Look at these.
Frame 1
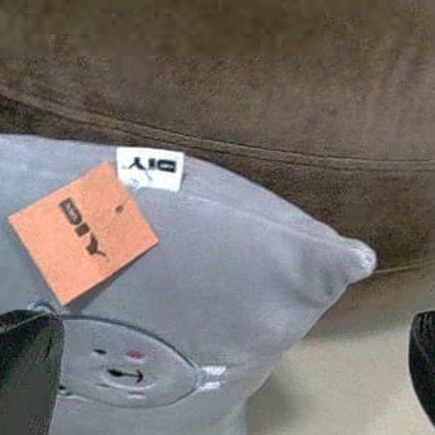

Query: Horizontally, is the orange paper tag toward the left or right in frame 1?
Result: Left.
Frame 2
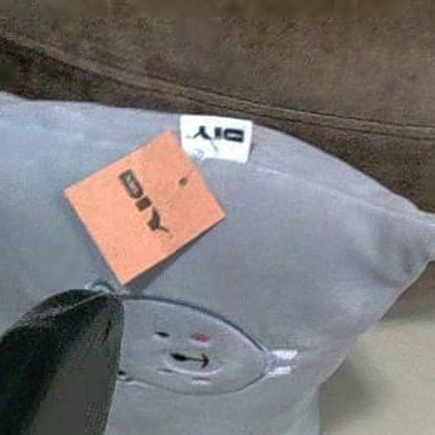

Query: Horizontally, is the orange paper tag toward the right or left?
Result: Left.
